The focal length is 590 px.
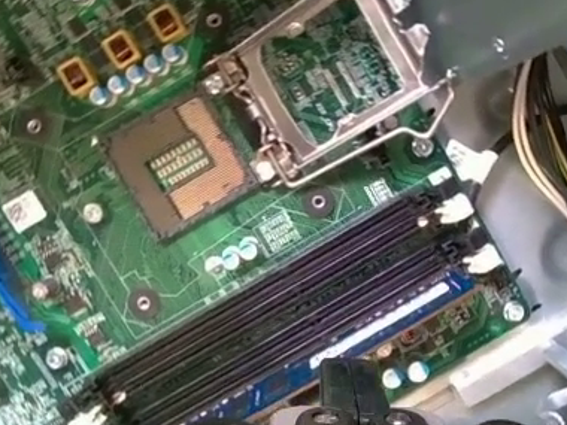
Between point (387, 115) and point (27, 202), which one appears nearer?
point (387, 115)

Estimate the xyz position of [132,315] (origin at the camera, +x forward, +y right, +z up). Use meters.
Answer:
(0.222, -0.056, -0.038)

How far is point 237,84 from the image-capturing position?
0.685 ft

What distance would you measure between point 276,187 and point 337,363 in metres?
0.075

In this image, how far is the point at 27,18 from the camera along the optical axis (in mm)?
212

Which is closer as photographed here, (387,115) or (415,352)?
(387,115)

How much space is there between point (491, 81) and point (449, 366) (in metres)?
0.111

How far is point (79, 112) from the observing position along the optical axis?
21.5 centimetres

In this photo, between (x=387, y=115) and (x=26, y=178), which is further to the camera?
(x=26, y=178)

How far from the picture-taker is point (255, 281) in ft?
0.711

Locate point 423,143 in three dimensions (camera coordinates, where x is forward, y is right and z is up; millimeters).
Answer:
(214, 51, 25)

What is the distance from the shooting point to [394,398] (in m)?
0.223

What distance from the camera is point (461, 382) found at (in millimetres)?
231

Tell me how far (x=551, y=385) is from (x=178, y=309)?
15.7 cm

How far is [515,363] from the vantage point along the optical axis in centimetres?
22.8

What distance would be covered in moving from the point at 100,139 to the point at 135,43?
1.43 inches

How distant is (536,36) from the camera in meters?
0.128

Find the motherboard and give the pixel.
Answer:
(54, 197)
